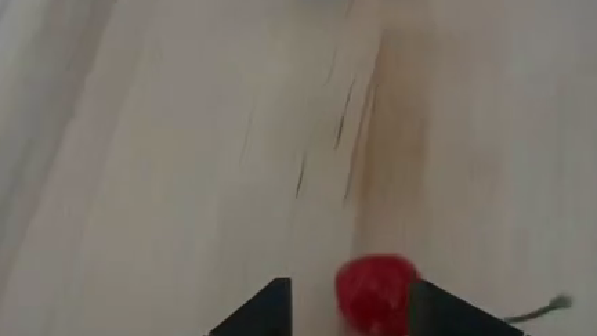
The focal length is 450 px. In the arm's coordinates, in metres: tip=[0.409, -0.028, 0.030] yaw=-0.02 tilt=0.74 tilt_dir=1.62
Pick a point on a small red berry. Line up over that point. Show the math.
Small red berry: at (377, 296)
Spot straight below the gripper: (348, 325)
Offset right in the picture ~ 0.009 m
Offset up in the picture ~ 0.007 m
Picture right, in the arm's axes = (cos(yaw), sin(yaw)) = (cos(-0.02), sin(-0.02)) = (1.000, -0.020)
Picture up, in the arm's axes = (-sin(yaw), cos(yaw)) = (0.020, 1.000)
Move = offset right * picture right + offset up * picture up = 0.009 * (1.000, -0.020) + 0.007 * (0.020, 1.000) = (0.009, 0.007) m
New position = tip + move = (0.409, -0.028) + (0.009, 0.007) = (0.418, -0.021) m
Distance to move = sqrt(0.009**2 + 0.007**2) = 0.011 m
Lined up to begin with (within 0.02 m)? 0.011 < 0.02, so yes
